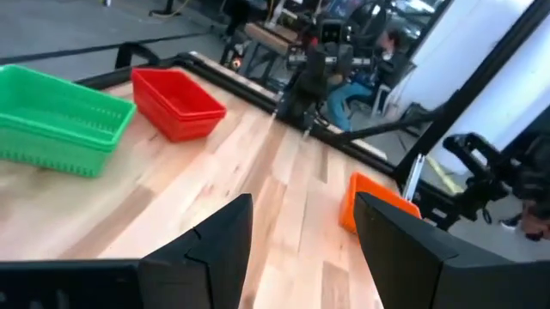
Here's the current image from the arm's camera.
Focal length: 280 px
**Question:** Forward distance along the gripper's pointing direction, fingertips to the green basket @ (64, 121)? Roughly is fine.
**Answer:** 30cm

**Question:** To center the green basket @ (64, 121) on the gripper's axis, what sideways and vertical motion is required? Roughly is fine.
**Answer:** left 32cm, down 3cm

